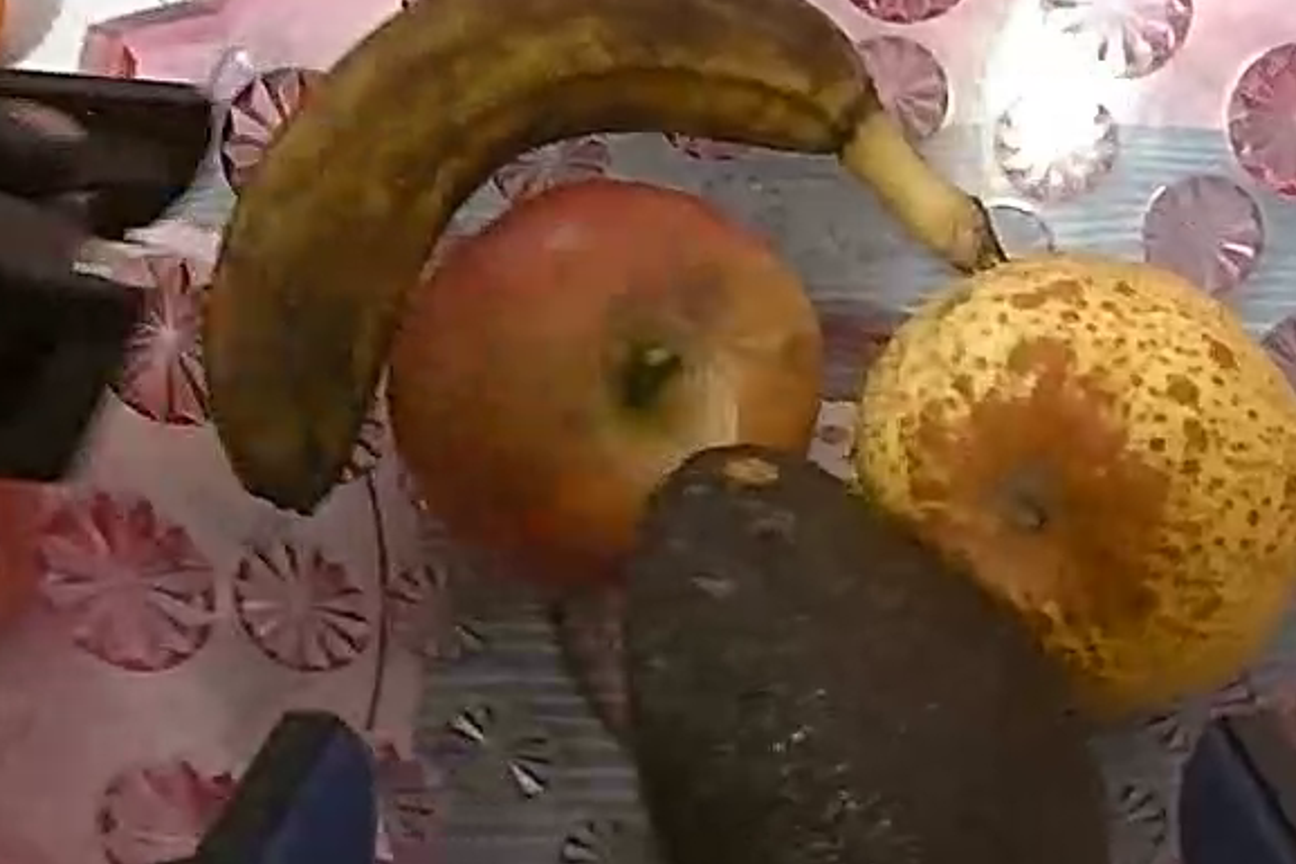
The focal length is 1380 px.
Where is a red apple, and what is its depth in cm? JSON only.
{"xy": [603, 335], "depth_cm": 18.9}
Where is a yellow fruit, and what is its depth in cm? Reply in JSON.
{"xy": [1088, 436], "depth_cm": 17.8}
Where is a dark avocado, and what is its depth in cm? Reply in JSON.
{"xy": [877, 802], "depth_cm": 14.7}
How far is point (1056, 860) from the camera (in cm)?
14.9
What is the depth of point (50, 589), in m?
0.168
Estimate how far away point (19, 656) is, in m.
0.157
